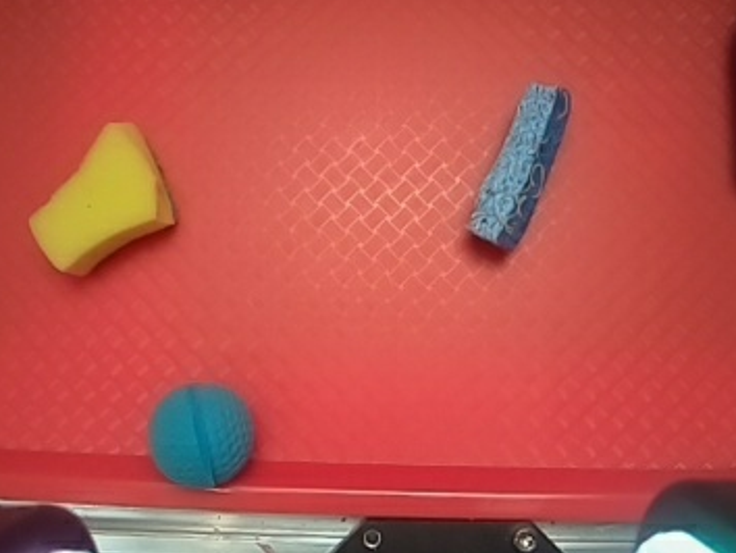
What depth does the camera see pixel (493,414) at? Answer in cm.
Roughly 28.7 centimetres from the viewpoint.
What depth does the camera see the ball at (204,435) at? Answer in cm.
Roughly 24.9 centimetres from the viewpoint.
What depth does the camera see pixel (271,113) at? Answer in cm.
Roughly 30.7 centimetres from the viewpoint.
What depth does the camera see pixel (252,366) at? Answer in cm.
Roughly 29.1 centimetres from the viewpoint.
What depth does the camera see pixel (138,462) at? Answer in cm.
Roughly 28.2 centimetres from the viewpoint.
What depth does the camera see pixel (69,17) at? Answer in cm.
Roughly 31.4 centimetres from the viewpoint.
